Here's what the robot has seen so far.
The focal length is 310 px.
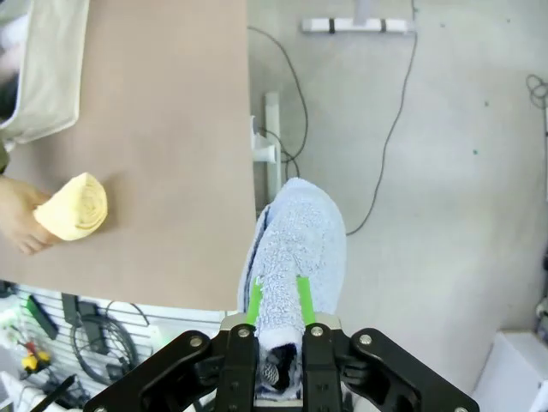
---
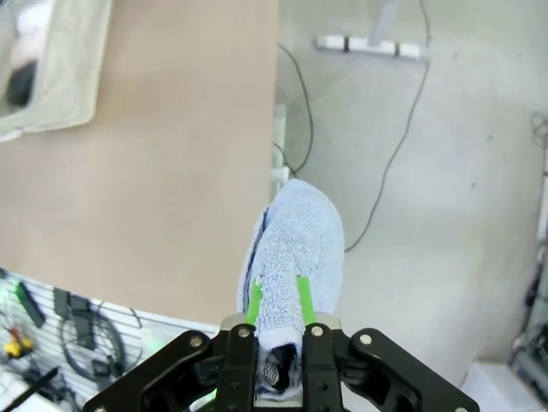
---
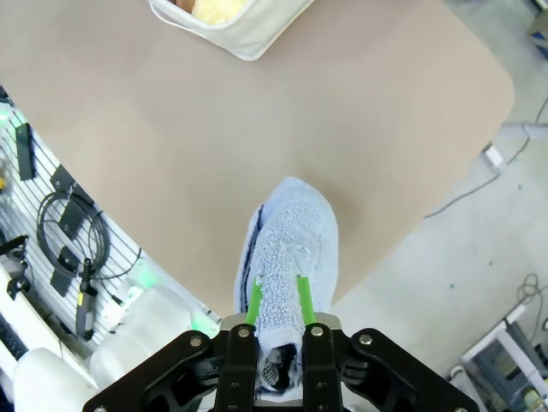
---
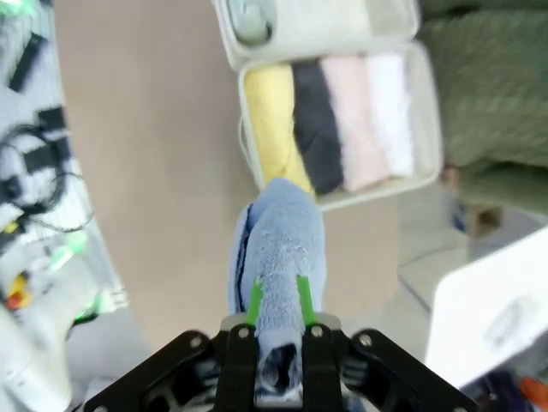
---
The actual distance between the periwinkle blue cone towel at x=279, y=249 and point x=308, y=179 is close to 13.3 in.
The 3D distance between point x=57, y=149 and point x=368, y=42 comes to 26.7 in.
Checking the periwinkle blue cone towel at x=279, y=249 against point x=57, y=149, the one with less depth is the periwinkle blue cone towel at x=279, y=249.
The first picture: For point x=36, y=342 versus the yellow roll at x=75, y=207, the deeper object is point x=36, y=342.
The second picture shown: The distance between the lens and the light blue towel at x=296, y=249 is 6.2 in.
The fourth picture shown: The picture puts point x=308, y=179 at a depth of 19.0 in.
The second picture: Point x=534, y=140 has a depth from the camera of 44.8 in.
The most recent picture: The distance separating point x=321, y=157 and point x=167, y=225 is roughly 12.0 in.
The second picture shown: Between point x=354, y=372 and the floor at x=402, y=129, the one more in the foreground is point x=354, y=372.
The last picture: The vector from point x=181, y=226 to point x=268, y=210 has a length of 16.1 in.
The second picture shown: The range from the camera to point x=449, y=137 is 47.6 in.
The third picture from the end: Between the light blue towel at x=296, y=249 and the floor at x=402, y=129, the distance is 50.0 in.
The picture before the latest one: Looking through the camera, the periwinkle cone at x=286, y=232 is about 6.6 in away.
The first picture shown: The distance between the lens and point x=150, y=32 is 16.5 in.
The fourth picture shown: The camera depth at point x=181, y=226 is 22.1 in.
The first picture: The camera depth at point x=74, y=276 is 20.1 in.
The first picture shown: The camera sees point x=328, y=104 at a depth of 49.1 in.
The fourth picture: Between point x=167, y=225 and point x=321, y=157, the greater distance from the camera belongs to point x=167, y=225.
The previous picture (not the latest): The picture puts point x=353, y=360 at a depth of 3.7 in.
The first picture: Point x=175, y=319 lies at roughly 25.6 in from the camera.
